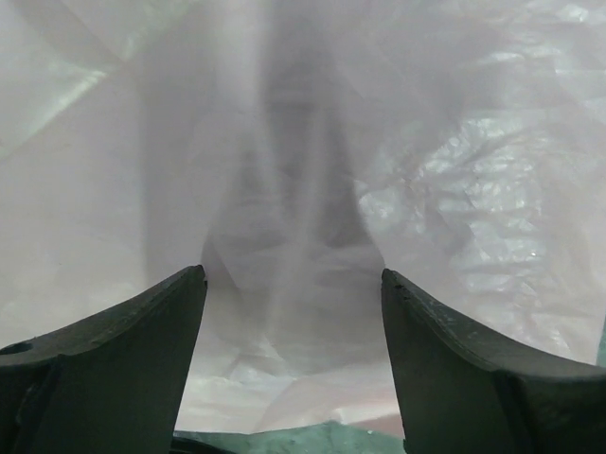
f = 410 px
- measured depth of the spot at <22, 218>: 0.177 m.
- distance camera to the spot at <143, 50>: 0.152 m.
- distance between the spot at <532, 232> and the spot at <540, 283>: 0.025 m.
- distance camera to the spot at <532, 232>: 0.171 m.
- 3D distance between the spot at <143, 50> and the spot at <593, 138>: 0.178 m.
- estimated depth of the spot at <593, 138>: 0.160 m.
